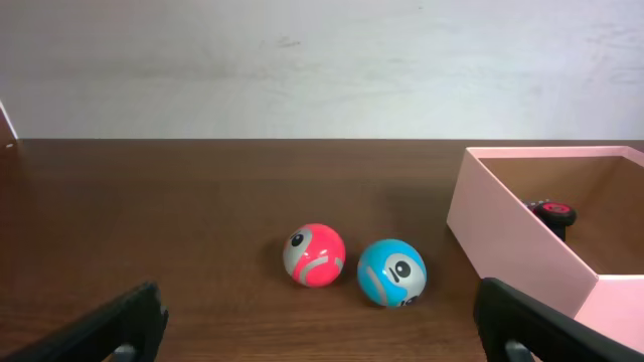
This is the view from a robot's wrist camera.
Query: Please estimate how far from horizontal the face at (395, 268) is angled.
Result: Approximately 39 deg.
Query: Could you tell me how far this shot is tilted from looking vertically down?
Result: Approximately 60 deg.
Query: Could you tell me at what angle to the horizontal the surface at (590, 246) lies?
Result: Approximately 1 deg.
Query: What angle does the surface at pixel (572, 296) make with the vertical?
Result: Approximately 1 deg.
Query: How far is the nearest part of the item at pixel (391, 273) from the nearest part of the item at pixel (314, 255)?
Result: Approximately 1.5cm.
